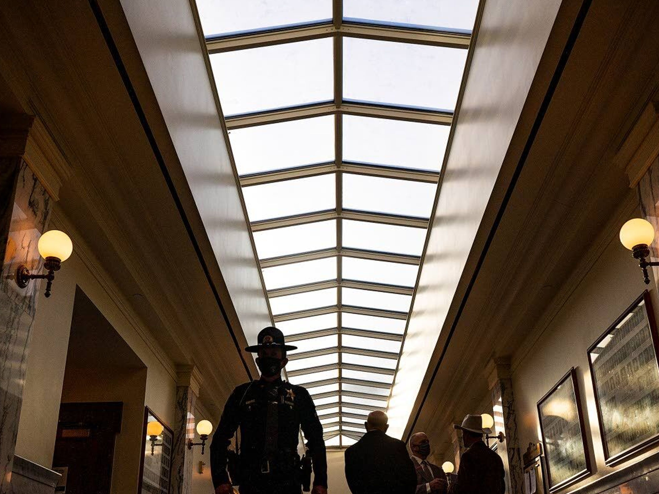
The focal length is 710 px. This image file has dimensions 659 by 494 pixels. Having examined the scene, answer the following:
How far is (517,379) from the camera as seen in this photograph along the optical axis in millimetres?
11444

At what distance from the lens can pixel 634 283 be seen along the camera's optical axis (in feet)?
22.3

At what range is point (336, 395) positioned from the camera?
71.1 feet

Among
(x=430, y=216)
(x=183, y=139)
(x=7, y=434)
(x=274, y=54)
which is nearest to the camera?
(x=7, y=434)

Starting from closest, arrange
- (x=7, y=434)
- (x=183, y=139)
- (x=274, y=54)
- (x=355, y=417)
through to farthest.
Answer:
(x=7, y=434) → (x=183, y=139) → (x=274, y=54) → (x=355, y=417)

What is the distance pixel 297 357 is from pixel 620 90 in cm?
1347

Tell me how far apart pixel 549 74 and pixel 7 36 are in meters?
3.99

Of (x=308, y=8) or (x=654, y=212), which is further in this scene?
(x=308, y=8)

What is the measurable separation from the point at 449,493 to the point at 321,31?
5.26m

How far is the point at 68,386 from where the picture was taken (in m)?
10.0

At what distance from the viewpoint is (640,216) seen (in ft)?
21.5

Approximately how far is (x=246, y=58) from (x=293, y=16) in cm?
78

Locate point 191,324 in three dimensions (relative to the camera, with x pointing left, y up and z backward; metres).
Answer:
(2.03, -1.14, -10.47)

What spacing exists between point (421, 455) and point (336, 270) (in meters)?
7.77

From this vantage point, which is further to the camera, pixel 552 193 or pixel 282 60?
pixel 282 60

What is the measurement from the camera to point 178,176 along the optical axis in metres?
7.04

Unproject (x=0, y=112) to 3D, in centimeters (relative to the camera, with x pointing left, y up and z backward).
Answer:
(250, 102, -544)

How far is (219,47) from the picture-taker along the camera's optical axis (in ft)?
26.7

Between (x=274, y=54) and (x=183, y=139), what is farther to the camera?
(x=274, y=54)

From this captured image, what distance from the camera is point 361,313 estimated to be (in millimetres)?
15932

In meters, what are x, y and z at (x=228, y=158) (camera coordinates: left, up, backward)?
(1.38, 1.21, -9.69)

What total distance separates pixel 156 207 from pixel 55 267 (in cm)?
209

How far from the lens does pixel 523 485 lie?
36.5 feet
